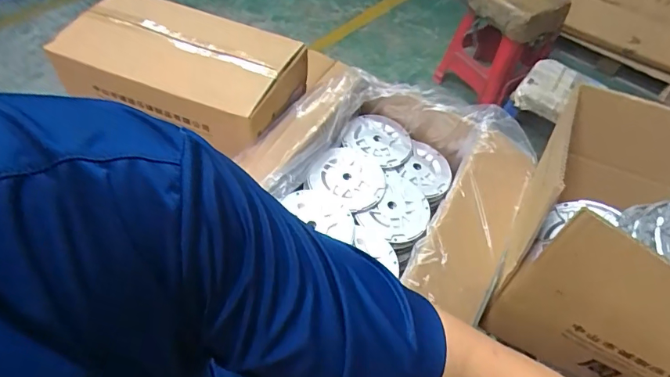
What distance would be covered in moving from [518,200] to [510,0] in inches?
43.83

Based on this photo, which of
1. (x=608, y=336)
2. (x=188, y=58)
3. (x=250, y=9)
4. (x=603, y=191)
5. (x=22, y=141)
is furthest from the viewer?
(x=250, y=9)

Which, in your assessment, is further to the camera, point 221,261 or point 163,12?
point 163,12

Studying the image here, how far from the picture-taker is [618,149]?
67.6 centimetres

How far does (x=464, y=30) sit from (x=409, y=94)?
3.734 feet

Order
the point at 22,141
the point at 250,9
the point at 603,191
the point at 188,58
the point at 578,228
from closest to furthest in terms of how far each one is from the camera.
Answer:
the point at 22,141 → the point at 578,228 → the point at 603,191 → the point at 188,58 → the point at 250,9

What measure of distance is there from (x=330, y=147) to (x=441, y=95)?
0.727 ft

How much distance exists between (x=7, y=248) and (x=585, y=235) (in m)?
0.52

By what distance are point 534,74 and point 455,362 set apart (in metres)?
1.54

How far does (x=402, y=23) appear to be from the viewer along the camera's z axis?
218.8 cm

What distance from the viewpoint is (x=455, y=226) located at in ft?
2.31

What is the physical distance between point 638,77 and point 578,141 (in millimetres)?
1596

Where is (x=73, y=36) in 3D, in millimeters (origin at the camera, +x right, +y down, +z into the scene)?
(-507, -295, 872)

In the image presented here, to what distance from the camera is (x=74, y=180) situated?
18.9 centimetres

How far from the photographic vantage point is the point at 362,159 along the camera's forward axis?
828 mm

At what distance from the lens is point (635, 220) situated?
54.1cm

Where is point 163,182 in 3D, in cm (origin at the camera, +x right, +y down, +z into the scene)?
(-7.8, -0.3, 20.5)

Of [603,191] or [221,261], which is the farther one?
[603,191]

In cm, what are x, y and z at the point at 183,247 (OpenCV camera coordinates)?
(-7.0, 2.7, 20.8)

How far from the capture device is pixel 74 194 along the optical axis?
189 millimetres

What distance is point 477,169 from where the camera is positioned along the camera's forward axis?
2.504 ft

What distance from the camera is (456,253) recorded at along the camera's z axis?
69.1 centimetres

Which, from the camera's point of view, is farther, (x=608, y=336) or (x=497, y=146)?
(x=497, y=146)
